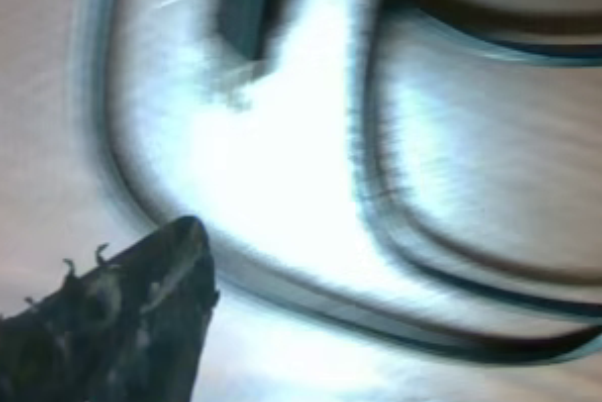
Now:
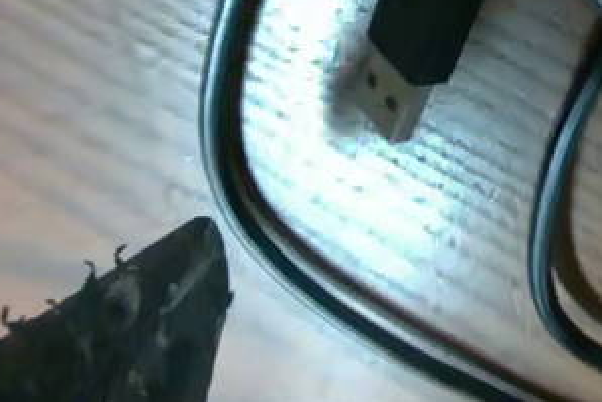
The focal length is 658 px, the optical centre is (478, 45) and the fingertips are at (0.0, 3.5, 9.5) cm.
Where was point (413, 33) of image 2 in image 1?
[244, 22]
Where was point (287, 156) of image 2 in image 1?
[171, 147]
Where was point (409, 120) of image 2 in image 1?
[247, 90]
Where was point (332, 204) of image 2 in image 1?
[211, 181]
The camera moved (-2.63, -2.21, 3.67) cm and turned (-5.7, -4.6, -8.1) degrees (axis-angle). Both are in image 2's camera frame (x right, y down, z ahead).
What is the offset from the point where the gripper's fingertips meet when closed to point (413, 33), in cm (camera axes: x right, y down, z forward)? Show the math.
Same point in image 1: (244, 22)
Lens distortion: small
Corrected for the turn = (244, 22) rotated by (5.7, 4.6, 8.1) degrees = (310, -71)
Disparity in y = -71 - 33 = -104 px
Pixels from centre = -71 - 45 = -116 px
Depth = (focal length · move down - pixels from centre · move ahead) / disparity = (658 · (-2.21) - (-116) · 3.67) / (-104) = (-1454.18 - (-425.72)) / (-104) = -1028.46 / (-104) = 9.9 cm
Right of the camera = (x - centre x) · depth / focal length = (413 - 478) · 9.9 / 658 = -1.0 cm
Down from the camera = (y - centre y) · depth / focal length = (33 - 45) · 9.9 / 658 = -0.2 cm
Offset = (right, down, depth) - fingertips = (-1.0, -0.2, 9.9) - (0.0, 3.5, 9.5) = (-1.0, -3.7, 0.4) cm
Would the fingertips close on that exact spot? no
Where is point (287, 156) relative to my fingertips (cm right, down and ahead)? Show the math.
Same point in image 1: (171, 147)
Lens distortion: small
Corrected for the turn = (171, 147) rotated by (5.7, 4.6, 8.1) degrees = (229, 40)
Disparity in y = 40 - 156 = -116 px
Pixels from centre = 40 - 45 = -5 px
Depth = (focal length · move down - pixels from centre · move ahead) / disparity = (658 · (-2.21) - (-5) · 3.67) / (-116) = (-1454.18 - (-18.35)) / (-116) = -1435.83 / (-116) = 12.4 cm
Right of the camera = (x - centre x) · depth / focal length = (287 - 478) · 12.4 / 658 = -3.6 cm
Down from the camera = (y - centre y) · depth / focal length = (156 - 45) · 12.4 / 658 = 2.1 cm
Offset = (right, down, depth) - fingertips = (-3.6, 2.1, 12.4) - (0.0, 3.5, 9.5) = (-3.6, -1.4, 2.9) cm
Would the fingertips close on that exact spot? no
